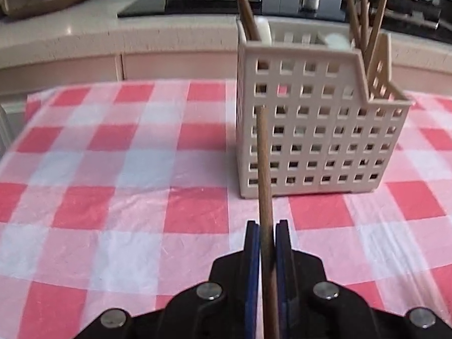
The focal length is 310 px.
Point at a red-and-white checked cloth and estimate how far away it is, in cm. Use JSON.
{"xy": [113, 204], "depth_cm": 26.2}
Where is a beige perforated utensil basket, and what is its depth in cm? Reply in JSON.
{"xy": [332, 136], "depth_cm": 25.2}
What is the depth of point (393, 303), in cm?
20.8
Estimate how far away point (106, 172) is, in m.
0.295
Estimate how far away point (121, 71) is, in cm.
45.7
